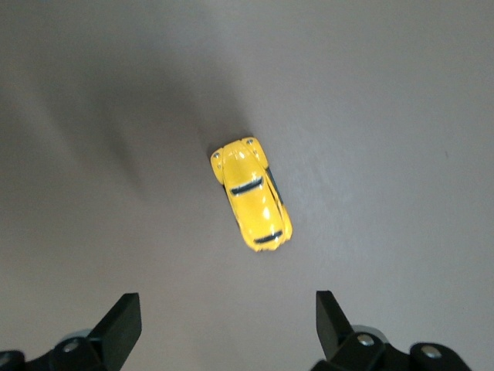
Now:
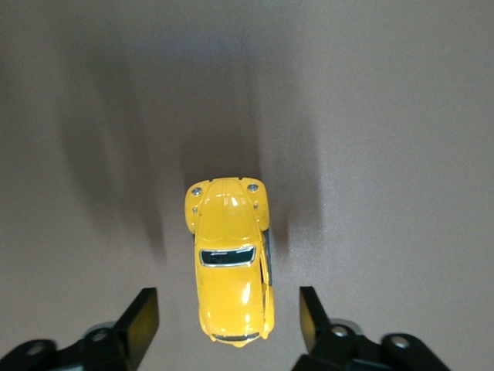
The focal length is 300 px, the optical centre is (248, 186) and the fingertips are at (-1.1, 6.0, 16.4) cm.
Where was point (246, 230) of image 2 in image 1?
[254, 169]
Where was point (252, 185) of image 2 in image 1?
[248, 141]
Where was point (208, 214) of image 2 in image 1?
[228, 166]
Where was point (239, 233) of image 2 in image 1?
[250, 171]
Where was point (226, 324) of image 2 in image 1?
[259, 229]
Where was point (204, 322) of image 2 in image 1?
[244, 232]
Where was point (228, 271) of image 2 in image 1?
[250, 195]
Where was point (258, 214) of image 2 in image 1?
[258, 157]
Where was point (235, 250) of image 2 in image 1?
[250, 182]
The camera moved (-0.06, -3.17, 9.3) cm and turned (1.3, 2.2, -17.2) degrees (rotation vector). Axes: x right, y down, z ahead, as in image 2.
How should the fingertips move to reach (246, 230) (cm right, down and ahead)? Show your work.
Match in image 1: (254, 169)
Lens distortion: small
Without the rotation = (254, 169) rotated by (-1.3, -2.2, 17.2) degrees = (246, 177)
Parallax in y = 177 − 230 = -53 px
Pixels from centre = 177 − 186 = -9 px
Depth = (focal length × move down − pixels from centre × move ahead) ÷ parallax = (300 × (-3.17) − (-9) × 9.3) ÷ (-53) = (-951 − (-83.7)) ÷ (-53) = -867.3 ÷ (-53) = 16.4 cm
Right of the camera = (x − centre x) × depth ÷ focal length = (246 − 248) × 16.4 ÷ 300 = -0.1 cm
Down from the camera = (y − centre y) × depth ÷ focal length = (230 − 186) × 16.4 ÷ 300 = 2.4 cm
Offset = (right, down, depth) − fingertips = (-0.1, 2.4, 16.4) − (-1.1, 6.0, 16.4) = (1.0, -3.6, 0.0) cm
Between the fingers? no
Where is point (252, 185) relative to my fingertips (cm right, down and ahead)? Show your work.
Match in image 1: (248, 141)
Lens distortion: small
Without the rotation = (248, 141) rotated by (-1.3, -2.2, 17.2) degrees = (249, 148)
Parallax in y = 148 − 185 = -37 px
Pixels from centre = 148 − 186 = -38 px
Depth = (focal length × move down − pixels from centre × move ahead) ÷ parallax = (300 × (-3.17) − (-38) × 9.3) ÷ (-37) = (-951 − (-353.4)) ÷ (-37) = -597.6 ÷ (-37) = 16.2 cm
Right of the camera = (x − centre x) × depth ÷ focal length = (252 − 248) × 16.2 ÷ 300 = 0.2 cm
Down from the camera = (y − centre y) × depth ÷ focal length = (185 − 186) × 16.2 ÷ 300 = -0.1 cm
Offset = (right, down, depth) − fingertips = (0.2, -0.1, 16.2) − (-1.1, 6.0, 16.4) = (1.3, -6.1, -0.2) cm
Between the fingers? no
